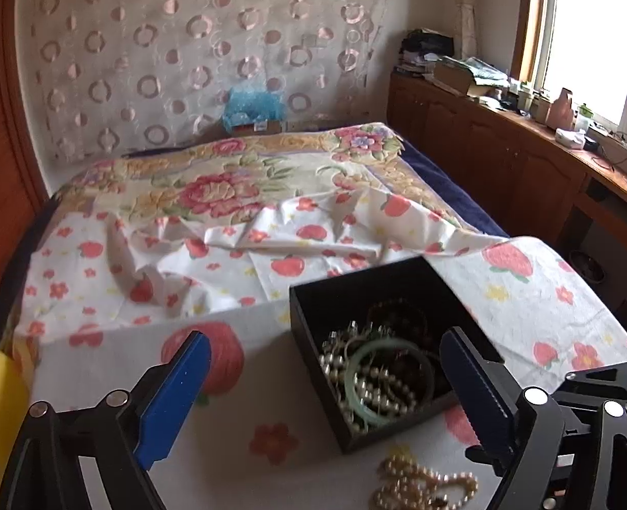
**Question:** What's the camera depth reading for the spot at (x=568, y=183)?
**Answer:** The depth is 95.3 centimetres.

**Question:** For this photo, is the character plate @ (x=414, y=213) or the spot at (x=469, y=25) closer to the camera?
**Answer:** I'd need a view that shows the character plate, and this one doesn't.

**Question:** How far is it from the spot at (x=142, y=95) over to the rumpled floral quilt @ (x=234, y=190)?
**Answer:** They're about 115.3 centimetres apart.

**Question:** Measure the spot at (x=331, y=332) to the wooden cabinet @ (x=531, y=166), straight line.
**Answer:** It's about 135.4 centimetres.

**Question:** Find the black open box. Give the pixel, then the depth in centimetres.
**Answer:** (x=317, y=308), 25.9 centimetres

